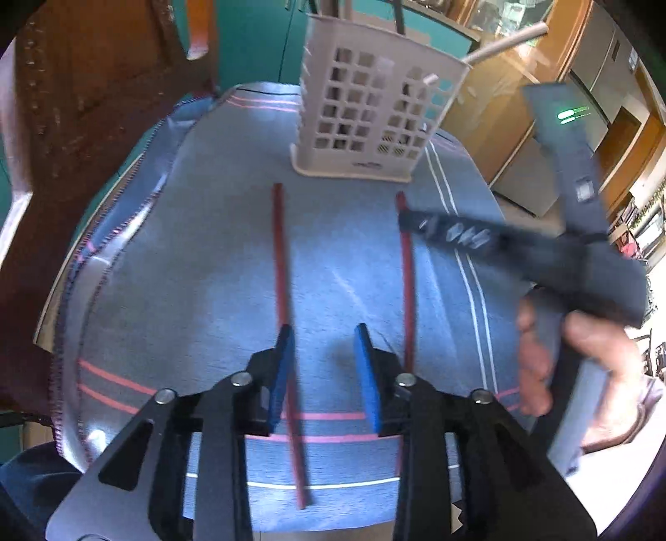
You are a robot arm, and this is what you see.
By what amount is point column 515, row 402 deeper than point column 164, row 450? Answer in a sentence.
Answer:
Subtracting the depth of point column 164, row 450 from that of point column 515, row 402 gives 4.2 inches.
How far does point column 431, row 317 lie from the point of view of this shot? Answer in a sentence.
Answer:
The distance from the camera to point column 431, row 317 comes out to 7.2 inches.
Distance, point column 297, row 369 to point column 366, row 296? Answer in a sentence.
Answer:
Between point column 297, row 369 and point column 366, row 296, the distance is 2.9 inches.
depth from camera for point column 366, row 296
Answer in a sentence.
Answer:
The distance between the lens and point column 366, row 296 is 7.3 inches.
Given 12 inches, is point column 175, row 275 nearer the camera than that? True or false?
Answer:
True
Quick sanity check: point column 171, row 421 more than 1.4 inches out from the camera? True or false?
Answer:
True
